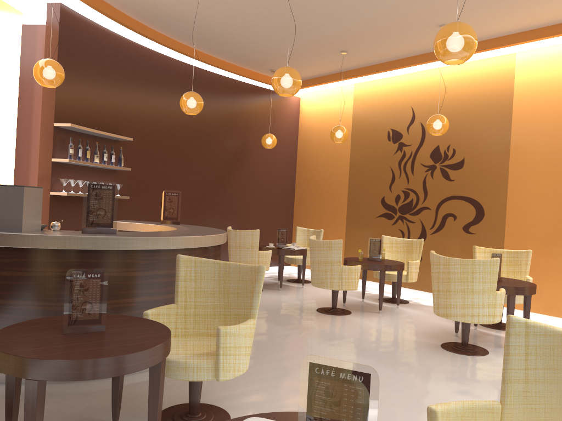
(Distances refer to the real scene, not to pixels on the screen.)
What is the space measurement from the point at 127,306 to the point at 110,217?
2.33 feet

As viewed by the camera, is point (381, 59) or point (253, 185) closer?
point (381, 59)

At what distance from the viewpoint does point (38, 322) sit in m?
2.69

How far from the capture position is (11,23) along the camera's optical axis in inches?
250

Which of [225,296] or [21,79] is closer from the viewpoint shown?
[225,296]

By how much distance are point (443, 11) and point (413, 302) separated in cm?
427

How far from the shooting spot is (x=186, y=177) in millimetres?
8631

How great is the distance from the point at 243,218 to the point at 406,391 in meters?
6.28

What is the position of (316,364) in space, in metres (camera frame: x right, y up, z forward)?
(0.09, -0.40, 1.27)

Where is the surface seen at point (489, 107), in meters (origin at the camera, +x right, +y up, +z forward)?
(3.20, 1.58, 7.48)

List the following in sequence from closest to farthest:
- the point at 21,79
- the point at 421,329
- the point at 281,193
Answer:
the point at 421,329 → the point at 21,79 → the point at 281,193

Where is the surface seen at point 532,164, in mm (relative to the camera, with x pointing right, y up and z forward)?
(3606, 665, 6974)

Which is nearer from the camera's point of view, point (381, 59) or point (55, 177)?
point (55, 177)

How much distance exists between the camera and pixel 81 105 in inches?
260

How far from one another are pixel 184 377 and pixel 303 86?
801cm

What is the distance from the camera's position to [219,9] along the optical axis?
6.56m

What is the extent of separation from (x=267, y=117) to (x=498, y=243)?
16.7ft

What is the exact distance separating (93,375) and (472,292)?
12.4 feet

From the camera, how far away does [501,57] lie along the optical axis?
7374 mm

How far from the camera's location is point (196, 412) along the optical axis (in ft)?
10.2

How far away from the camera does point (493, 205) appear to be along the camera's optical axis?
737 cm

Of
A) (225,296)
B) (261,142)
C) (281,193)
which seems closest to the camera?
(225,296)

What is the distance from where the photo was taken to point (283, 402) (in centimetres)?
348
